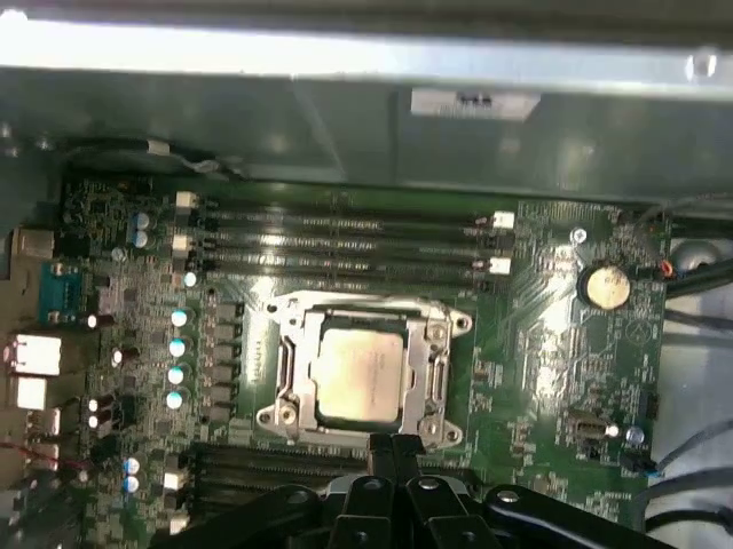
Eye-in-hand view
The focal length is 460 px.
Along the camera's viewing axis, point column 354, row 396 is 8.7 inches out.
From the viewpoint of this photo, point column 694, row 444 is 9.0 inches away.
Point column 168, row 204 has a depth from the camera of 9.2 inches.
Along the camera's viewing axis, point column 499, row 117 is 4.7 inches out.
